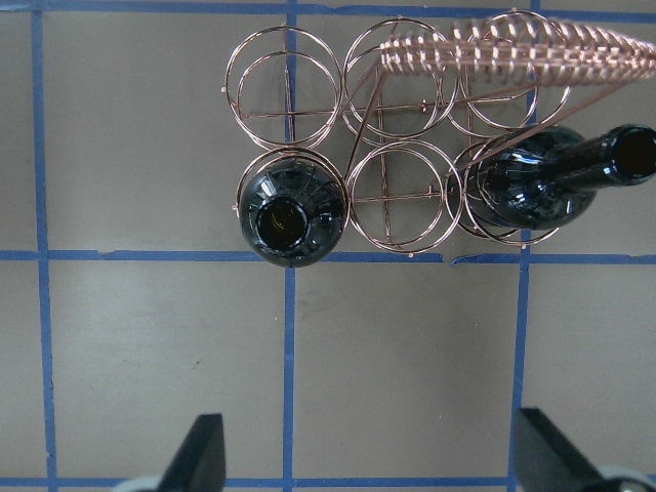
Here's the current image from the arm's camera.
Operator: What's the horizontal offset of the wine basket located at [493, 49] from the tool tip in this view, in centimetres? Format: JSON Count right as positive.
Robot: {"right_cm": 3.8}
